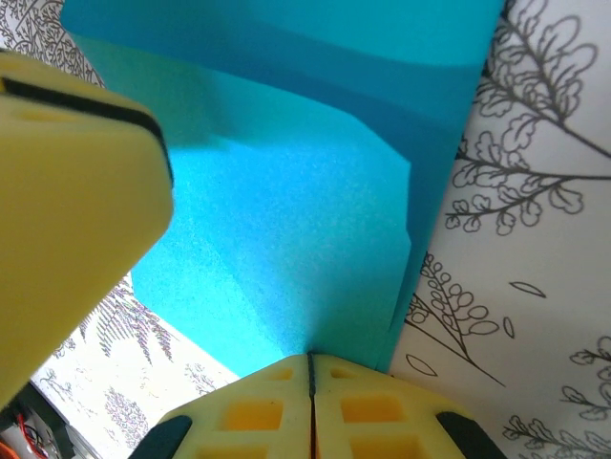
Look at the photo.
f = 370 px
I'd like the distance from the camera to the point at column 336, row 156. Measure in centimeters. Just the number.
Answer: 6.6
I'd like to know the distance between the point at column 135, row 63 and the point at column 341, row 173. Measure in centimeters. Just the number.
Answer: 6.0
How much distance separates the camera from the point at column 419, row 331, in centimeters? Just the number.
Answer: 7.1
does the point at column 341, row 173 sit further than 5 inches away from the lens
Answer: No.
